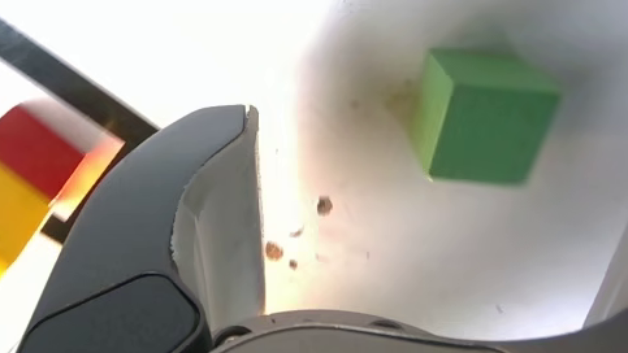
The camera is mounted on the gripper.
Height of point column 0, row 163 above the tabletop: 40 mm
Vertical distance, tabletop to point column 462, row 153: 41 mm
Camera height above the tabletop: 210 mm
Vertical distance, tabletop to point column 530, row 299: 0 mm
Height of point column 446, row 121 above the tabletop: 41 mm
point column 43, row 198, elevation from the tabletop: 42 mm
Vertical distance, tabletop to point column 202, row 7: 0 mm
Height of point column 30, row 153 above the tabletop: 24 mm
